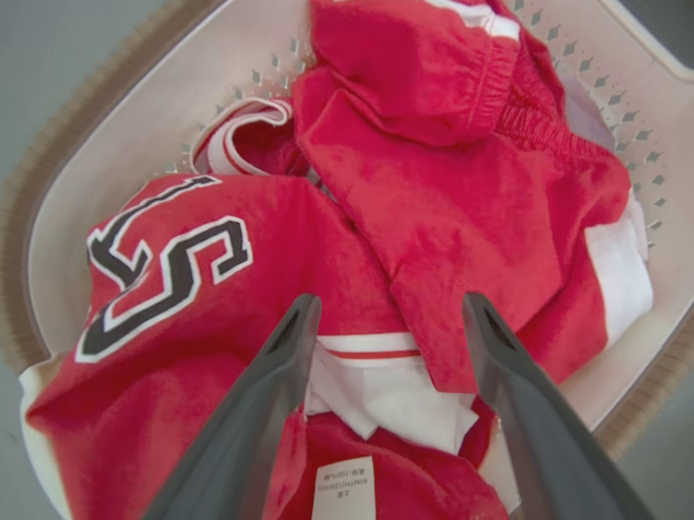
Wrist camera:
line length the clothing at [427, 217] to the black-and-white numeral at [165, 274]: 4.2 in
line length point [314, 165] to point [7, 321]: 5.3 in
line length the gathered elastic hem at [491, 94] to point [217, 231]: 5.1 in
line length point [214, 374] to point [583, 205]: 6.8 in
line length point [576, 364] to point [296, 267]: 5.1 in
point [583, 205] distance from viewpoint: 5.8 in
camera range to the gathered elastic hem at [491, 94]: 5.9 in
